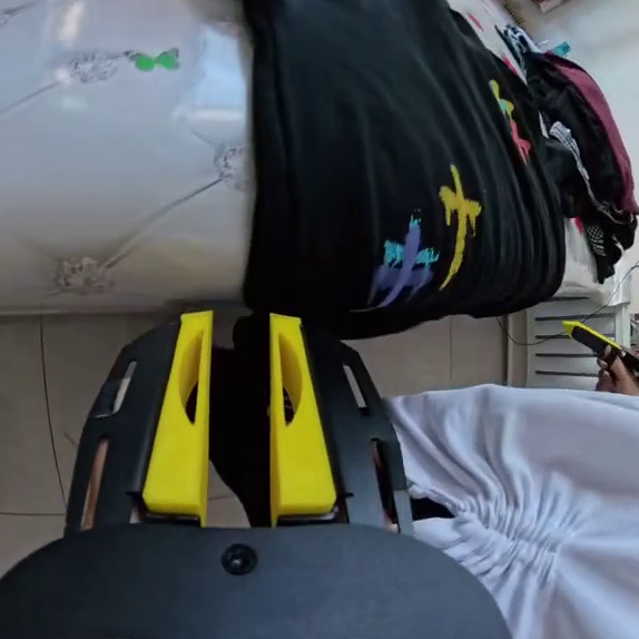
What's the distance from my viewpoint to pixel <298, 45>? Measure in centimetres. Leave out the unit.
19.9
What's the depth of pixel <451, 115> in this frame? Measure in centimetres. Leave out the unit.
29.9
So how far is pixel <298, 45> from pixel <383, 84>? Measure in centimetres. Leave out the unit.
8.7
